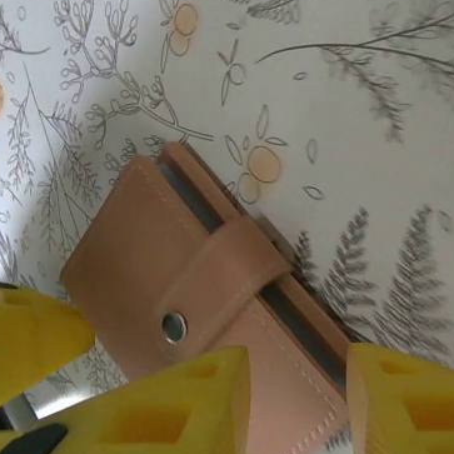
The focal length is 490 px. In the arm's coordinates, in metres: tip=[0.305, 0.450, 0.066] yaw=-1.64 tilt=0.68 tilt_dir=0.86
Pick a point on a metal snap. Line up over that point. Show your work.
Metal snap: pixel (173, 324)
Spot straight below the gripper: (393, 300)
Offset right in the image ≈ -0.060 m
Offset up in the image ≈ -0.010 m
Image right, in the arm's axes = (cos(yaw), sin(yaw)) = (cos(-1.64), sin(-1.64)) = (-0.069, -0.998)
Image up, in the arm's axes = (-sin(yaw), cos(yaw)) = (0.998, -0.069)
Move = offset right × image right + offset up × image up = -0.060 × (-0.069, -0.998) + (-0.010) × (0.998, -0.069) = (-0.006, 0.061) m
Target = tip + move = (0.305, 0.450) + (-0.006, 0.061) = (0.299, 0.511) m
Distance to move = √((-0.006)² + 0.061²) = 0.061 m
Lined up already (within 0.02 m)? 0.061 ≥ 0.02, so no
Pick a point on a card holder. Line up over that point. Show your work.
Card holder: pixel (173, 275)
Spot straight below the gripper: (393, 300)
Offset right in the image ≈ -0.063 m
Offset up in the image ≈ 0.004 m
Image right, in the arm's axes = (cos(yaw), sin(yaw)) = (cos(-1.64), sin(-1.64)) = (-0.069, -0.998)
Image up, in the arm's axes = (-sin(yaw), cos(yaw)) = (0.998, -0.069)
Move = offset right × image right + offset up × image up = -0.063 × (-0.069, -0.998) + 0.004 × (0.998, -0.069) = (0.008, 0.063) m
Target = tip + move = (0.305, 0.450) + (0.008, 0.063) = (0.313, 0.513) m
Distance to move = √(0.008² + 0.063²) = 0.064 m
Lined up already (within 0.02 m)? 0.064 ≥ 0.02, so no
